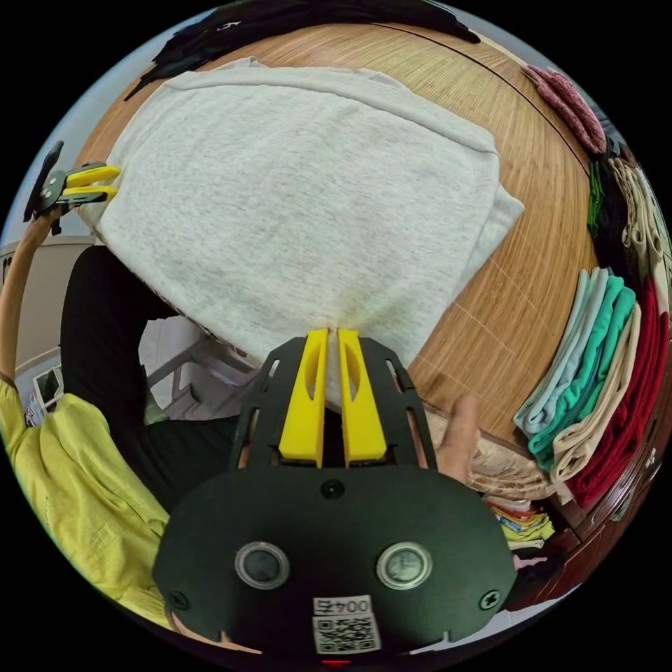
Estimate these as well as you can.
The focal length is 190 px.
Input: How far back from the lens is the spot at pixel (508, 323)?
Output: about 19.6 cm
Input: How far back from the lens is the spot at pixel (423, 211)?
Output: about 14.1 cm
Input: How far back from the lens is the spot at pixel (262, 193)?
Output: about 14.4 cm
